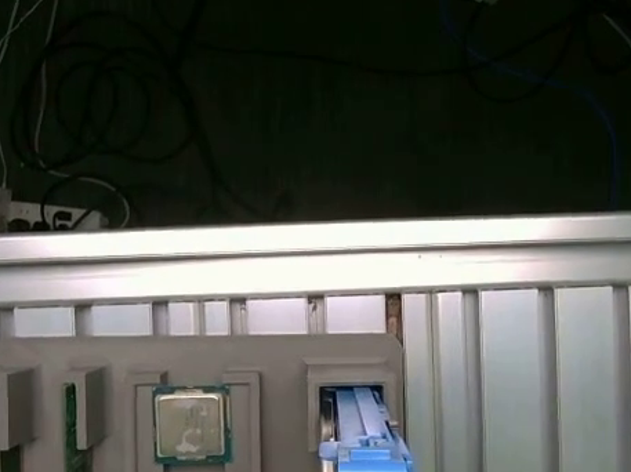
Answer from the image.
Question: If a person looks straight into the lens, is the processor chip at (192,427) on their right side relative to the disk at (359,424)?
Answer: Yes

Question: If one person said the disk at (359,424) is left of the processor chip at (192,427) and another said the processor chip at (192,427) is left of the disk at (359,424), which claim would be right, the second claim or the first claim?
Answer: The second claim

